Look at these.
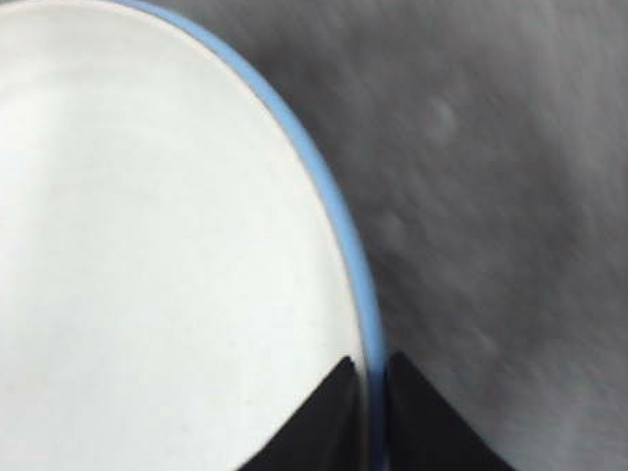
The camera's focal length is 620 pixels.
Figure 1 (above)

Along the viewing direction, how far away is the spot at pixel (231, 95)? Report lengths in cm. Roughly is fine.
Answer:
15 cm.
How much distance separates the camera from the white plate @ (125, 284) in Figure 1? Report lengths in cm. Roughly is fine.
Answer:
17 cm.
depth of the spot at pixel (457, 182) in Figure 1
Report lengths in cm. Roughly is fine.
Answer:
21 cm.
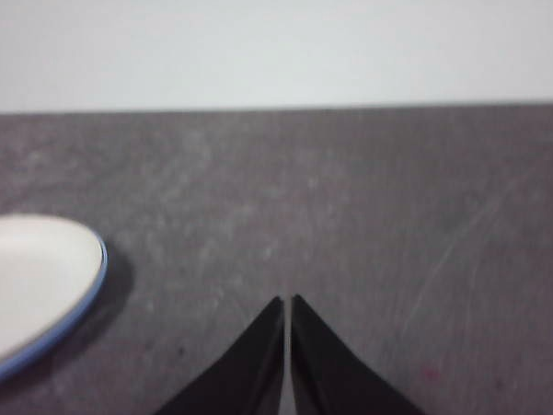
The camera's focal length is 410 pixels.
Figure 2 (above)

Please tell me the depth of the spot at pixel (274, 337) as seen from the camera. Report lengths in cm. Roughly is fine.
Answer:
10 cm.
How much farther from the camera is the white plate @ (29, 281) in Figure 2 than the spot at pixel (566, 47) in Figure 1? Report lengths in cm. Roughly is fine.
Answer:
14 cm.
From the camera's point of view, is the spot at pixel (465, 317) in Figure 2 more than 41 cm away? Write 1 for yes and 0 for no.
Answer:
0
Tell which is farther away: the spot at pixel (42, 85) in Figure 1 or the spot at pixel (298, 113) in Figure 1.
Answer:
The spot at pixel (298, 113) in Figure 1.
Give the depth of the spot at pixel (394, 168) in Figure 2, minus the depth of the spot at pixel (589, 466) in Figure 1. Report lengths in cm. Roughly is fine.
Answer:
32 cm.
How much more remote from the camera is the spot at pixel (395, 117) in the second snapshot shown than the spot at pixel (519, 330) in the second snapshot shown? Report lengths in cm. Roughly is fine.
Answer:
37 cm.
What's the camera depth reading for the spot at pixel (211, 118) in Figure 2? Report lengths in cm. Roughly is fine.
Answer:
71 cm.
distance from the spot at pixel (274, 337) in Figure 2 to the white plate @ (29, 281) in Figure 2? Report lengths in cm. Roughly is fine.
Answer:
32 cm.
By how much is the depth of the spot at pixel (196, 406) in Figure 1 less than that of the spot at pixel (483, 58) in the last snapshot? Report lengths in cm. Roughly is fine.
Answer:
50 cm.
